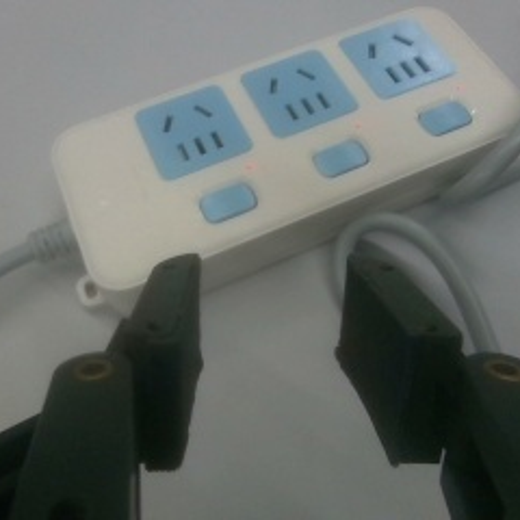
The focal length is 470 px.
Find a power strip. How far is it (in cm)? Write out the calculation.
Location: (230, 170)
Endpoints: (75, 230), (506, 79)
Size in the image = √((506 - 75)² + (230 - 79)²) = 457 px
Physical size ≈ 16.3 cm
Distance = focal length × physical size / size in the image = 470 × 16.3 / 457 = 16.8 cm
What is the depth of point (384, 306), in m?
0.08
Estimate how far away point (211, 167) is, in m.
0.16
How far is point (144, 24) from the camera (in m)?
0.24
